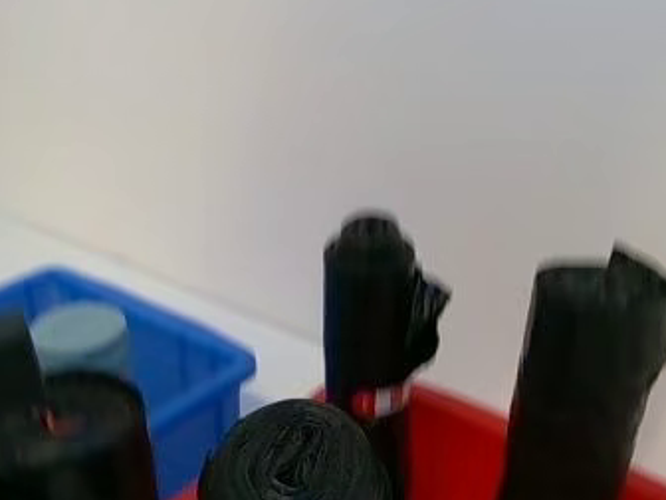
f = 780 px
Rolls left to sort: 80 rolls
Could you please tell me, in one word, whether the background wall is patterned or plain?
Plain
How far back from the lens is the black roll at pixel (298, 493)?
5.4 inches.
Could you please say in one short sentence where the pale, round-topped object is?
It is in the blue bin on the left.
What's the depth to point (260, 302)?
22.4 inches.
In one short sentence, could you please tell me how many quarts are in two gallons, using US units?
There are eight quarts in two US gallons.
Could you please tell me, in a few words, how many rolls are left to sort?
80 rolls
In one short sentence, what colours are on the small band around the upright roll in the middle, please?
The band is red and white.
